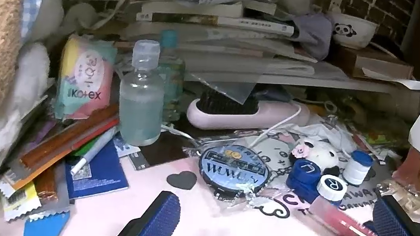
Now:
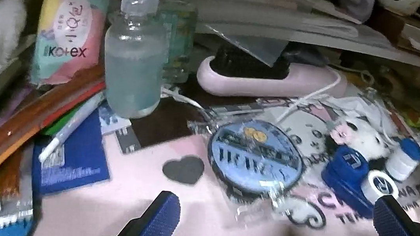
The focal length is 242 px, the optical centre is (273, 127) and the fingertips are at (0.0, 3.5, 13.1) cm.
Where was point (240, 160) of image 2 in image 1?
[222, 170]
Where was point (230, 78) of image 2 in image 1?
[212, 115]
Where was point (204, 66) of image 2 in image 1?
[191, 107]
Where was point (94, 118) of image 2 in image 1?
[111, 146]
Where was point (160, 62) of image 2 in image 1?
[161, 105]
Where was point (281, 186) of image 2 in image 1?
[252, 186]
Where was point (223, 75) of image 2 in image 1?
[207, 113]
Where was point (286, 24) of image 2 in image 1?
[254, 69]
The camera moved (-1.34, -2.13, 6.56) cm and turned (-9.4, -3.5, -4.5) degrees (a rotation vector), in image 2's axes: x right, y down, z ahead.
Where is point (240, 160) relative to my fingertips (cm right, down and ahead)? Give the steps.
In image 1: (222, 170)
Lens distortion: small
Corrected for the turn = (222, 170) rotated by (9.4, 3.5, 4.5) degrees = (236, 126)
Shift in y = 126 − 160 = -34 px
Pixels from centre = 126 − 127 = -1 px
Depth = (focal length × move down − pixels from centre × move ahead) / shift = (242 × (-2.13) − (-1) × 6.56) / (-34) = (-515.46 − (-6.56)) / (-34) = -508.9 / (-34) = 15.0 cm
Right of the camera = (x − centre x) × depth / focal length = (240 − 273) × 15.0 / 242 = -2.0 cm
Down from the camera = (y − centre y) × depth / focal length = (160 − 127) × 15.0 / 242 = 2.0 cm
Offset = (right, down, depth) − fingertips = (-2.0, 2.0, 15.0) − (0.0, 3.5, 13.1) = (-2.0, -1.5, 1.9) cm
Is that point where the fingertips would close? no
